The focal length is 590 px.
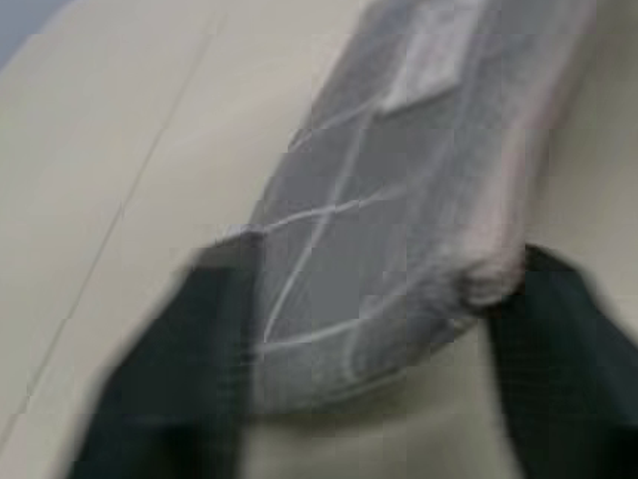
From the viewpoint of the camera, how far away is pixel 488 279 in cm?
7.7

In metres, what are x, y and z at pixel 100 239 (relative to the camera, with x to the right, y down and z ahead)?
(-0.102, 0.000, 0.272)

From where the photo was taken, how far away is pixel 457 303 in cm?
7.9

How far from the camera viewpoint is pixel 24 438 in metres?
0.204

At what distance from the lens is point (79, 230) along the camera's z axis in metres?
0.289

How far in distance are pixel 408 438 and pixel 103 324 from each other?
14.6cm

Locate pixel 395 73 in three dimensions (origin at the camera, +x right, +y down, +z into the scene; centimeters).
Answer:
(2.2, -4.7, 16.5)

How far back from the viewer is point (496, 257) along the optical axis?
0.254 ft

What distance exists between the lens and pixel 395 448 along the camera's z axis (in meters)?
0.121

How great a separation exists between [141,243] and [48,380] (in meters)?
0.064

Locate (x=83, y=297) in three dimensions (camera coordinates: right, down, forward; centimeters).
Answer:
(-9.8, 2.4, 24.5)

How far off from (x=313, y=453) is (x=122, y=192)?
0.671 ft

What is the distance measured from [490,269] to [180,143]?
0.246m

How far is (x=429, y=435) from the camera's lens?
0.120m

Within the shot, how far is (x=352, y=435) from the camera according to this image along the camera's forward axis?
0.127m

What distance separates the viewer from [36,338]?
242 mm
